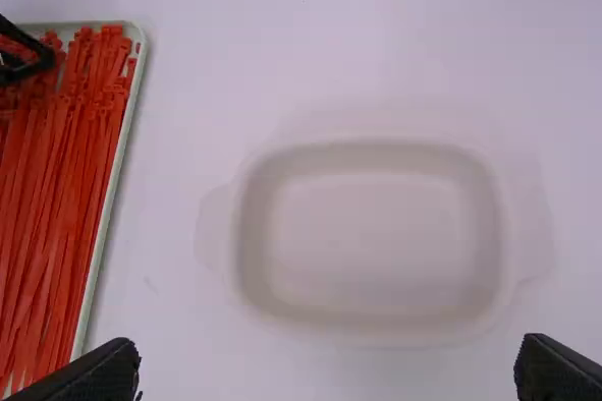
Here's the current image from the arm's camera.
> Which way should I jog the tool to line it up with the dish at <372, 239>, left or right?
right
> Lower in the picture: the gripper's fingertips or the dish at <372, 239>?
the gripper's fingertips
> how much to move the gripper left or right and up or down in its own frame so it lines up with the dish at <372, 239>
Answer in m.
0.033 right; 0.080 down
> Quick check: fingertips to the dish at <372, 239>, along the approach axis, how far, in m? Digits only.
0.197
